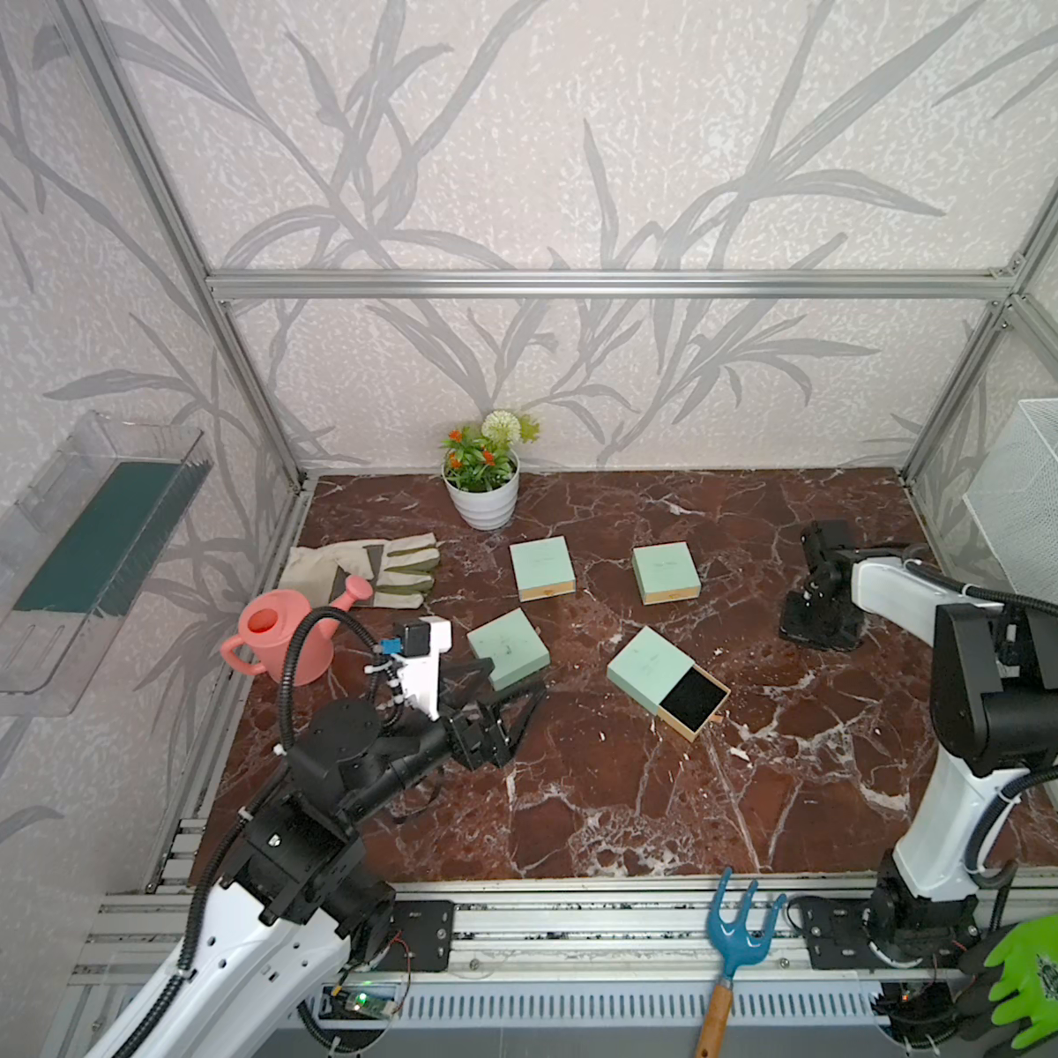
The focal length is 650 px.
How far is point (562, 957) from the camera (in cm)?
73.9
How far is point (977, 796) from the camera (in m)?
0.56
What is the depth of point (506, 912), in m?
0.78
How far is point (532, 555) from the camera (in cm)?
108.1
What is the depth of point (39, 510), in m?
0.69
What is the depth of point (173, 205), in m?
0.86
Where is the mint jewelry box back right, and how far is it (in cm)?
(666, 573), 105.5 cm
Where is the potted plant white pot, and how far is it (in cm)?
(495, 508), 109.5 cm
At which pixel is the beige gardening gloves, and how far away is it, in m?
(399, 570), 1.079 m
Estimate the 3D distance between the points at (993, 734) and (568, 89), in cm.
82.7
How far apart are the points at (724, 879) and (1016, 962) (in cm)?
31.8
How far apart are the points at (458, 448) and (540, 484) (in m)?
0.24
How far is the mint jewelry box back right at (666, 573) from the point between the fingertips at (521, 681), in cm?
43.4
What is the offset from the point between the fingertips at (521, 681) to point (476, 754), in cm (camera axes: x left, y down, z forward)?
3.5, 4.9, -8.2
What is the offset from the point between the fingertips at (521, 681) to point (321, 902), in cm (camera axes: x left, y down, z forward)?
14.9, 14.3, -15.6
